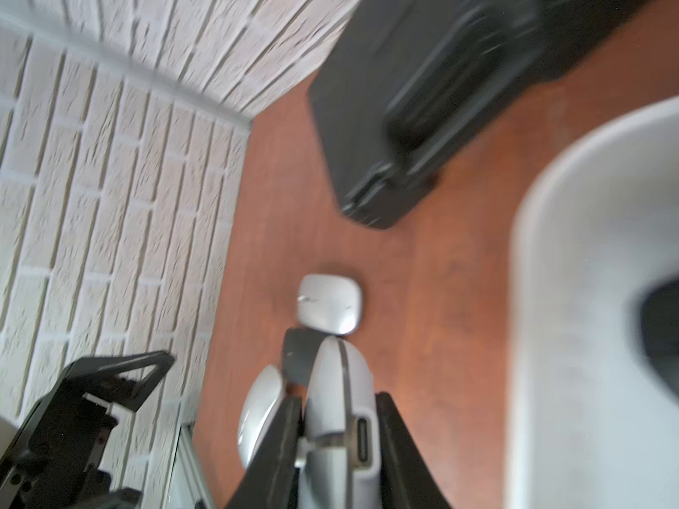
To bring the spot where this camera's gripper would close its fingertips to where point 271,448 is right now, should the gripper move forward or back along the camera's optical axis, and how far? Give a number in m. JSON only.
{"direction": "back", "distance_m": 0.028}

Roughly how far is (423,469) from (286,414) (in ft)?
0.125

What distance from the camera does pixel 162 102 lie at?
62.5cm

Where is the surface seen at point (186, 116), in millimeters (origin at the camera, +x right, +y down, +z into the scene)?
(-358, -301, 657)

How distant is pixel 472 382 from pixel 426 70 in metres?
0.207

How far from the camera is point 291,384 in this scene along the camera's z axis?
0.358m

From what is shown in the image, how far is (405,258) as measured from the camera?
0.263 metres

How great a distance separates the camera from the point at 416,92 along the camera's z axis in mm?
208

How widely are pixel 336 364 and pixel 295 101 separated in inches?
20.08

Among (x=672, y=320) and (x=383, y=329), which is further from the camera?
(x=383, y=329)

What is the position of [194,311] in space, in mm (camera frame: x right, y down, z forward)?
(-352, 129, 691)

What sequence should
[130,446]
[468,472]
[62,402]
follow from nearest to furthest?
[468,472], [62,402], [130,446]

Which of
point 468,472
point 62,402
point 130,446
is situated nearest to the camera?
point 468,472

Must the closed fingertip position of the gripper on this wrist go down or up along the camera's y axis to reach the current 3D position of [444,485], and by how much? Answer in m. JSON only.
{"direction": "down", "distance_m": 0.105}

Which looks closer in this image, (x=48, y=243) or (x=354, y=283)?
(x=354, y=283)

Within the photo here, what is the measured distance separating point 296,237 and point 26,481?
0.324m

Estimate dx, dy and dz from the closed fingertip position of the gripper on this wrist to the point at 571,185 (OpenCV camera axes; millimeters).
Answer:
(103, -78, 31)

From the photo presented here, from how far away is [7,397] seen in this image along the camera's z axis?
503 mm

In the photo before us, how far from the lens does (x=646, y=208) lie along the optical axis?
0.142 meters

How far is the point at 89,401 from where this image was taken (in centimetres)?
25.3

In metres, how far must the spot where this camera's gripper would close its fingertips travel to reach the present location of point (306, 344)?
0.247

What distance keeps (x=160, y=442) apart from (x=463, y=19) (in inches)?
34.54

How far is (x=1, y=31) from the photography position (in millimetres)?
467

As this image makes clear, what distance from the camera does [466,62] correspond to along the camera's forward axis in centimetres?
19.3

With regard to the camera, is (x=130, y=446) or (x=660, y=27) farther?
(x=130, y=446)

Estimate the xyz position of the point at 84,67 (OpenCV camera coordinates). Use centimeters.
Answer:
(-48.8, -33.5, 53.5)

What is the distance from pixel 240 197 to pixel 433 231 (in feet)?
1.650
